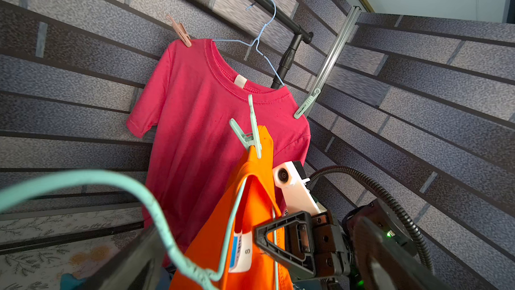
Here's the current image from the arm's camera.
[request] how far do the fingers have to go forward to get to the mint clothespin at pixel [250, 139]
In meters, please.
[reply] Roughly 0.199 m.
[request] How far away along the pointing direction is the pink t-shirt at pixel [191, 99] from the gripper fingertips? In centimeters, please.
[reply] Estimated 39.6 cm.
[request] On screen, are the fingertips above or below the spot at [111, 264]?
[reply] The fingertips appear above the spot at [111, 264] in the image.
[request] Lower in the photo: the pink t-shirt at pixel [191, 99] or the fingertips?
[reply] In the photo, the fingertips appear lower than the pink t-shirt at pixel [191, 99].
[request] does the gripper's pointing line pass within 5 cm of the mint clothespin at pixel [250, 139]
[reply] No
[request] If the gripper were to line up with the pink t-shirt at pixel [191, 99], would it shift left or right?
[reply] Should be left.
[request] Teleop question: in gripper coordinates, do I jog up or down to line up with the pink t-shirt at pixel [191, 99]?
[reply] To aim directly at the pink t-shirt at pixel [191, 99], the end effector must shift, in its own frame, down.
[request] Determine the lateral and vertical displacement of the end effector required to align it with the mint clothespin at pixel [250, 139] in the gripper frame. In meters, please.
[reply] The gripper should go 0.012 m to the left and 0.081 m down.
